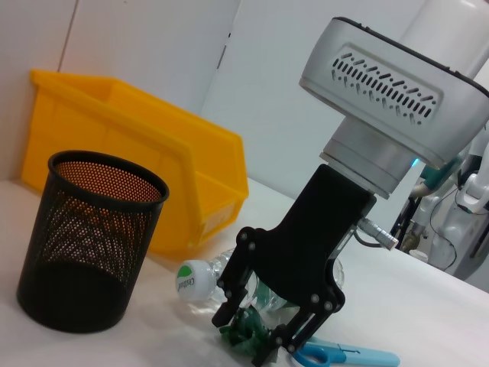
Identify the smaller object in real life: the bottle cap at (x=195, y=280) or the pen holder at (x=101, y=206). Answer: the bottle cap
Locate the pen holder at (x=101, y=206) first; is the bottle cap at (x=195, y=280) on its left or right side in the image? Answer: right
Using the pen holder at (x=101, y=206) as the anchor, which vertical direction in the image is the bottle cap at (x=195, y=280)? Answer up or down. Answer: down
